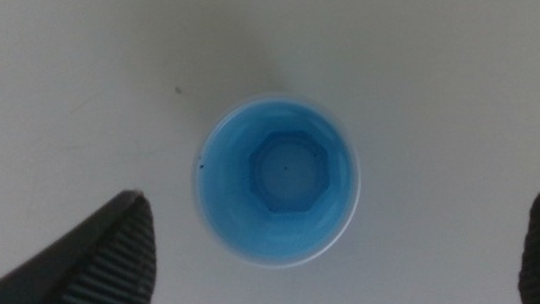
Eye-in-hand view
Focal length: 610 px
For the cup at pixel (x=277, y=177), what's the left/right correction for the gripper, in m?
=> left by 0.024 meters
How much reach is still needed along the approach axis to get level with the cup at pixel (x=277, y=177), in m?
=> 0.199 meters
